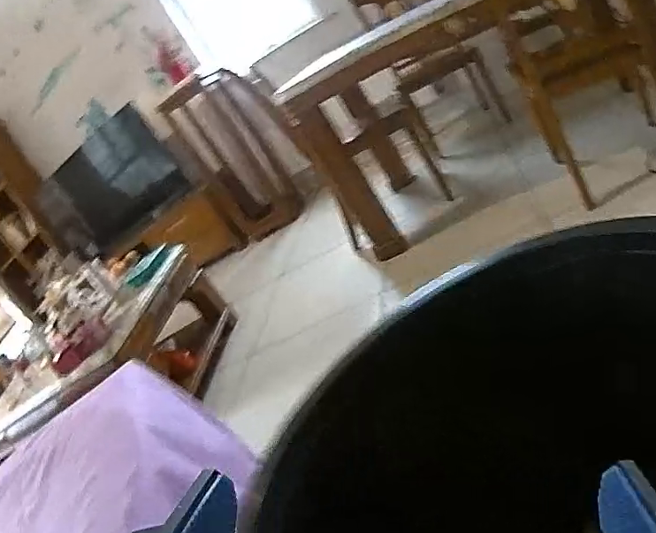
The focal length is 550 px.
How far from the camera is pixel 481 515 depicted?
0.911ft

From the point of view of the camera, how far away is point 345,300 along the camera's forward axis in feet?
6.56

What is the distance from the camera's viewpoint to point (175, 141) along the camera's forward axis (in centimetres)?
331.5

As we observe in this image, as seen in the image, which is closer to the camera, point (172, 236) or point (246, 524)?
point (246, 524)

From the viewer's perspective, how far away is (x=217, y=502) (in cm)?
10.4

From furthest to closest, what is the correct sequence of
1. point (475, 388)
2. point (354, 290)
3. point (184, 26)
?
point (184, 26), point (354, 290), point (475, 388)

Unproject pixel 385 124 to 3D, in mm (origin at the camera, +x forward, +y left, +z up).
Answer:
(2101, -215, 564)

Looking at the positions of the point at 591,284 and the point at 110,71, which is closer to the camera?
the point at 591,284

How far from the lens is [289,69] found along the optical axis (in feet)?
10.66

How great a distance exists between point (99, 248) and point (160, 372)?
85.73 inches

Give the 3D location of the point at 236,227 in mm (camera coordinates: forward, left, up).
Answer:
(3357, 569, 245)

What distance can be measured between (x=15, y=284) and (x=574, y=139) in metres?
4.17

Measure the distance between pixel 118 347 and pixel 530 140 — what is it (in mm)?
1857

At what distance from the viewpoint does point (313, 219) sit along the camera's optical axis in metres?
3.02

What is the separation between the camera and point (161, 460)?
1.135ft

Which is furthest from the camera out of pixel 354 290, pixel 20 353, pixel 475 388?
pixel 20 353

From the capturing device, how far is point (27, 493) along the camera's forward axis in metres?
0.43

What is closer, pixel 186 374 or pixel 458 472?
pixel 458 472

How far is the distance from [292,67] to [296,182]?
739 millimetres

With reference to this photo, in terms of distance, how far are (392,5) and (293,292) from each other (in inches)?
67.28

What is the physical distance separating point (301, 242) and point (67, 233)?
2.10 meters

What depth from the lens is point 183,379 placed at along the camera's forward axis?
6.773ft

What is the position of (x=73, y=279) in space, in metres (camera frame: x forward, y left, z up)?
(2.349, 1.189, -0.031)
